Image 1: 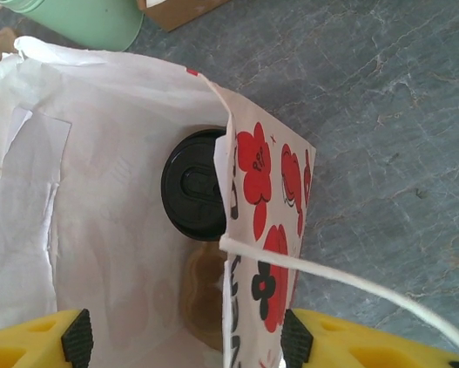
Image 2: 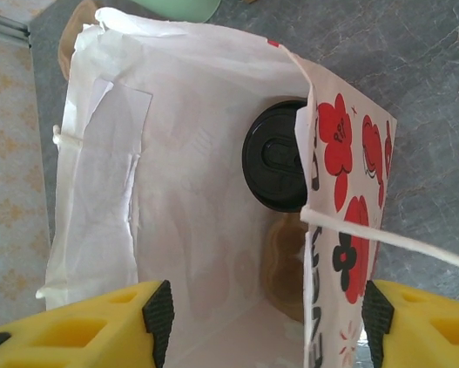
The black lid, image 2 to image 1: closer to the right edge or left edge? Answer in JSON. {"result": "left edge"}
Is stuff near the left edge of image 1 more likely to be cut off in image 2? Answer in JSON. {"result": "no"}
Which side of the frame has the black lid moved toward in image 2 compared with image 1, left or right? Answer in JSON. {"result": "right"}
